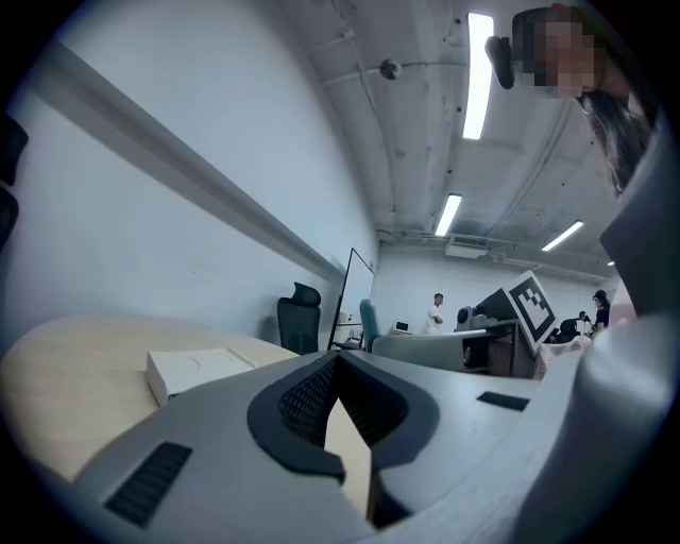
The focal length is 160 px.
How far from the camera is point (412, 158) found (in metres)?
2.010

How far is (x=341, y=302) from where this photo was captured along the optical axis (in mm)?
1665

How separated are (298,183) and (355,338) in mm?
3192

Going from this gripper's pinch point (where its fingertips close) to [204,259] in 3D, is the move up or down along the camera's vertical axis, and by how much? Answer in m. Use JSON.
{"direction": "up", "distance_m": 0.098}

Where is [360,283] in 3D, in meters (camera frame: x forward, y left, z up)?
(2.150, -0.304, -0.204)

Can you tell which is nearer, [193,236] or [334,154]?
[193,236]

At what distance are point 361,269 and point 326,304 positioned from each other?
65.9cm

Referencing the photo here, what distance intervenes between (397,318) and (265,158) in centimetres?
406.4

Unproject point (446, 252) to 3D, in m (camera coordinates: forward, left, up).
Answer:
(3.690, -2.813, 0.410)

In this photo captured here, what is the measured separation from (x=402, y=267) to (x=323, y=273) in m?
2.895

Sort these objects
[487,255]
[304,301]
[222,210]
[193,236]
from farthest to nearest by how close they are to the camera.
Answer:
[487,255] → [304,301] → [222,210] → [193,236]

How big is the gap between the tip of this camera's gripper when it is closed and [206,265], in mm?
947

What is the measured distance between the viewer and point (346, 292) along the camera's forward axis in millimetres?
1762

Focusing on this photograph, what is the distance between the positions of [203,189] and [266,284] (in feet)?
2.456

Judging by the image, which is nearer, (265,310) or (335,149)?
(265,310)

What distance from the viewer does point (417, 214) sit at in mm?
3148

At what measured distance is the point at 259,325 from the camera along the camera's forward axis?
1108 mm

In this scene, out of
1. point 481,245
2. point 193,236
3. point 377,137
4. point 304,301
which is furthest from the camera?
point 481,245

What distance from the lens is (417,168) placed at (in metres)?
2.147

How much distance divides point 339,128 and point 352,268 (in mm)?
1708

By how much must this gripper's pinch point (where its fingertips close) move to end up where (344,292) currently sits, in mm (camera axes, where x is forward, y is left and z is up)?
(1604, -62, -213)

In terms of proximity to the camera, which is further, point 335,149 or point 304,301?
point 335,149

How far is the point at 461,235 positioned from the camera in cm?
310.8

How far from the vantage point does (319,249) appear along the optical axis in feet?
4.897

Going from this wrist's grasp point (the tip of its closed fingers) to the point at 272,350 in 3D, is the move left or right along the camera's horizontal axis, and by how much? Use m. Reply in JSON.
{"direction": "left", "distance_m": 0.323}

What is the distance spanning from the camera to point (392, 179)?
2480 mm

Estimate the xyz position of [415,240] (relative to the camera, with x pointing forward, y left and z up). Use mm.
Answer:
(4078, -2111, 748)
